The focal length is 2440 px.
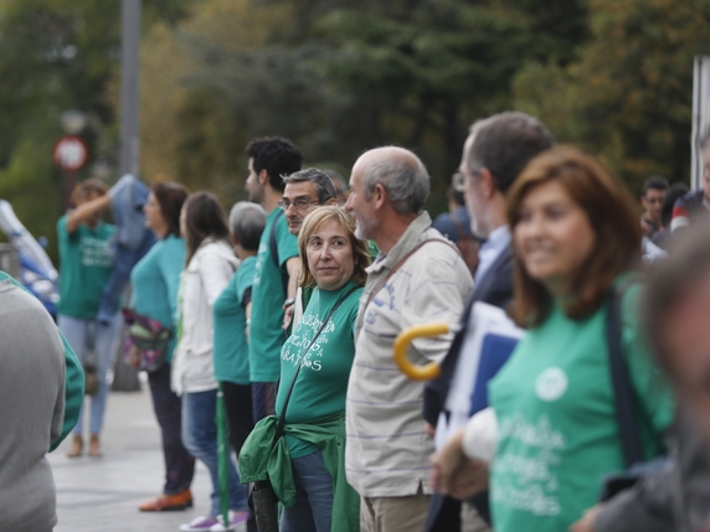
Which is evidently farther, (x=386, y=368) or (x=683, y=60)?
(x=683, y=60)

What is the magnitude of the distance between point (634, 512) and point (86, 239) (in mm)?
17705

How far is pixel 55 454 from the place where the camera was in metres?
22.2

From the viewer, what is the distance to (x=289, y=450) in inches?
415

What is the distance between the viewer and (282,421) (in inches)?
416

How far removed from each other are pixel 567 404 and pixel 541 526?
1.03 ft

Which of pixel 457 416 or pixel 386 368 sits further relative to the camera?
pixel 386 368

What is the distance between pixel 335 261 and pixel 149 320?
7461 millimetres

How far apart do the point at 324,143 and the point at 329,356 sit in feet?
193

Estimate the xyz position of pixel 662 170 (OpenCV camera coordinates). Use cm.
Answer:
(560, -174, 4450)

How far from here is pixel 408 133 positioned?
70.7 metres

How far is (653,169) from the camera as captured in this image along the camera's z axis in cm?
4415

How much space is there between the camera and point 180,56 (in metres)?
78.3

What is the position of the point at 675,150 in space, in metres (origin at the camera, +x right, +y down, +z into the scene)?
(6.01, -2.16, 45.69)

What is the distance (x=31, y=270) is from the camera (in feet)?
96.3

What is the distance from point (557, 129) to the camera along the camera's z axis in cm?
4786

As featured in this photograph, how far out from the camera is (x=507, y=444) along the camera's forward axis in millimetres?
5451

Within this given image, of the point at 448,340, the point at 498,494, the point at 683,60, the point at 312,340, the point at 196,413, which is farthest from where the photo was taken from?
the point at 683,60

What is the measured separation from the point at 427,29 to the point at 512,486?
198 ft

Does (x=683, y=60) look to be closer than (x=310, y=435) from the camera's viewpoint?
No

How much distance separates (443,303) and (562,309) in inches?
107

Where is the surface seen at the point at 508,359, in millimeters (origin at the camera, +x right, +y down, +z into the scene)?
(389, 236, 6193)

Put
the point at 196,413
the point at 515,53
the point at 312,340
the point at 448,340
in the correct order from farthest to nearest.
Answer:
the point at 515,53 → the point at 196,413 → the point at 312,340 → the point at 448,340
